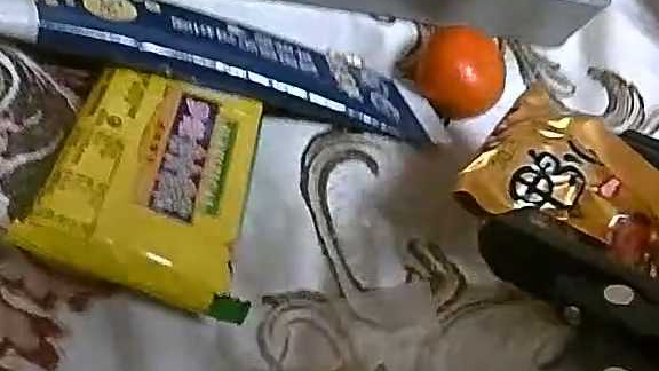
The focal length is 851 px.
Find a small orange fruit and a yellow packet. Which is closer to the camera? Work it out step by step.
Small orange fruit: at (460, 69), depth ≈ 28.6 cm
Yellow packet: at (143, 183), depth ≈ 20.8 cm
Compare the depths: 20.8 < 28.6
Closer to the camera: yellow packet
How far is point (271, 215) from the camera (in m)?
0.235
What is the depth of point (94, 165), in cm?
20.5
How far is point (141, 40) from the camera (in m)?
0.229
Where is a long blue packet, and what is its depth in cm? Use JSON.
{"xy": [212, 46], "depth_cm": 24.4}
